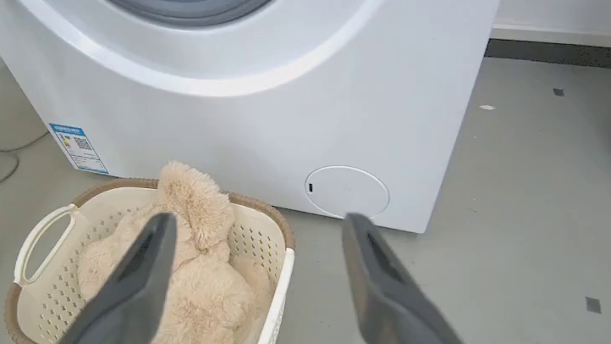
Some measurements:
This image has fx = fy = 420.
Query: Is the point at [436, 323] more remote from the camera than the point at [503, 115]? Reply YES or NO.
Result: NO
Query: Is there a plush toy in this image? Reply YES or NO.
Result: YES
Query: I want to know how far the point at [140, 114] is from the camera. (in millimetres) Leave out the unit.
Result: 564
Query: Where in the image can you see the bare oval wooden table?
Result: not visible
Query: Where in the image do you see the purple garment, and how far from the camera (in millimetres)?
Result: not in the image
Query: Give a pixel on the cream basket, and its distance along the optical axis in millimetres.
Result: [51, 299], 449 mm
